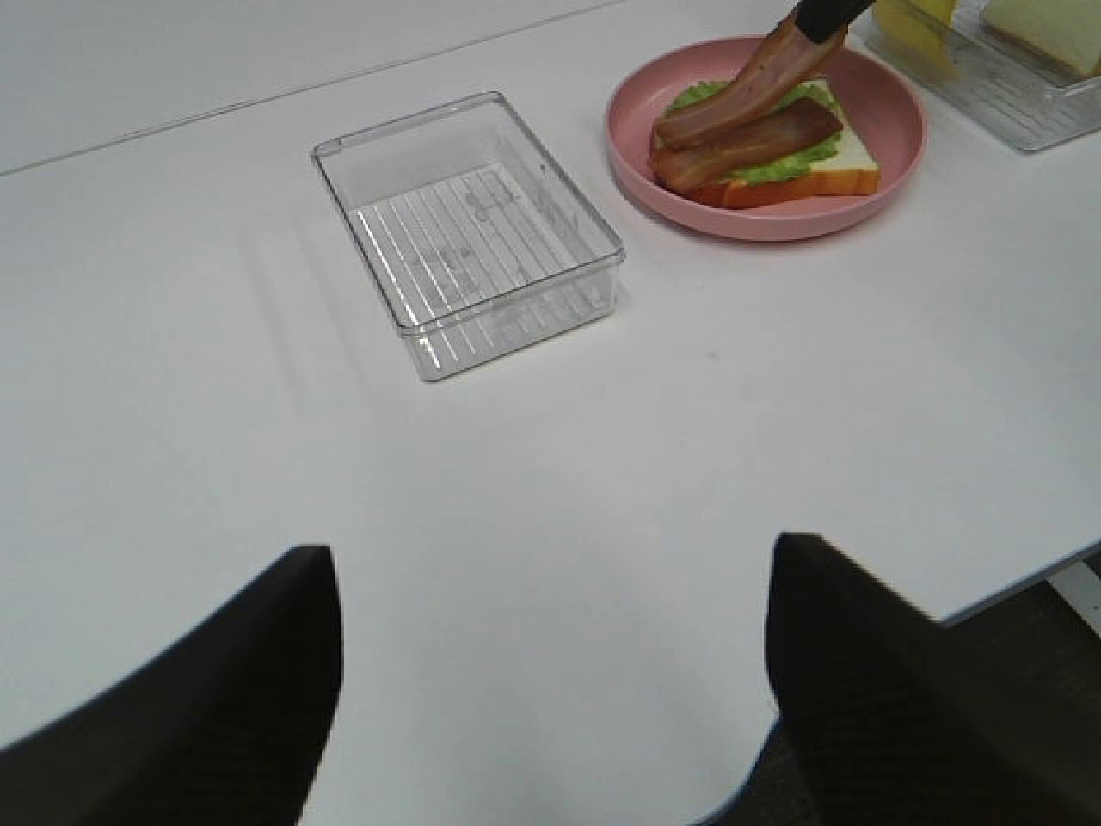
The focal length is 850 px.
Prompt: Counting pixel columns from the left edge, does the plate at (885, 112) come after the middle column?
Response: Yes.

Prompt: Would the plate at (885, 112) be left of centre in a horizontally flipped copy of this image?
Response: Yes.

